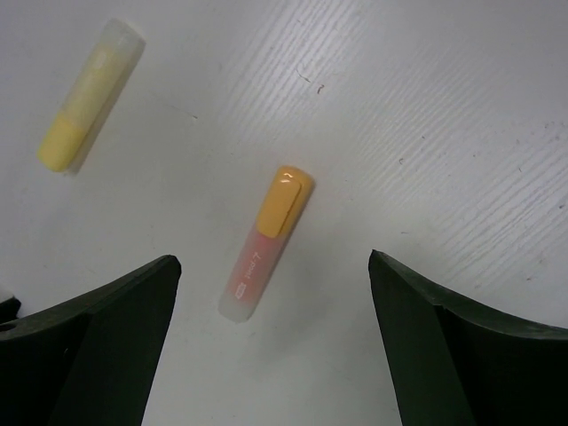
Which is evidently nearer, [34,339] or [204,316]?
[34,339]

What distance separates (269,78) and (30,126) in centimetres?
19.7

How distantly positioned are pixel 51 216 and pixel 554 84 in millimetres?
360

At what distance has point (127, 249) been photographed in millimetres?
276

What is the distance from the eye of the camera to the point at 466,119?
0.655 feet

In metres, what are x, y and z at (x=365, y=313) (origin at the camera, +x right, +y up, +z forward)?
(0.055, -0.067, 0.240)

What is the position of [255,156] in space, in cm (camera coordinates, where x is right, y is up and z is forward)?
(-2.0, 3.9, 23.4)

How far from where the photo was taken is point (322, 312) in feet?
0.812

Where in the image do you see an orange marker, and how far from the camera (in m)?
(267, 240), 0.233 m

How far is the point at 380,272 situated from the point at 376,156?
10.3cm

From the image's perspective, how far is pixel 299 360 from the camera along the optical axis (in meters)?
0.260

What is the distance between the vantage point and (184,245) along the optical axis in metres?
0.262

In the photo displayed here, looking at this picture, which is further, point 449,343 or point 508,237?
point 508,237

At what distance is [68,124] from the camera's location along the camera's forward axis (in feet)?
0.796

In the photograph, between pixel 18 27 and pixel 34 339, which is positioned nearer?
pixel 34 339

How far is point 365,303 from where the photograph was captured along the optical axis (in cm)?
23.8

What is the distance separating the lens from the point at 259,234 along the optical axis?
0.772ft

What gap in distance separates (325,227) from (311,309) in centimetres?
6.1
